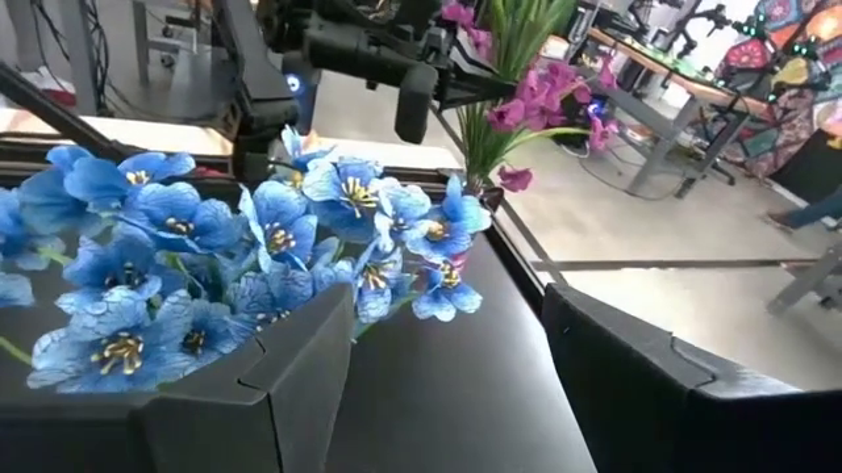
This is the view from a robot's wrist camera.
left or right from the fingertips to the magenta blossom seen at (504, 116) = Right.
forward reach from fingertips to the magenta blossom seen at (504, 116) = 300 millimetres.
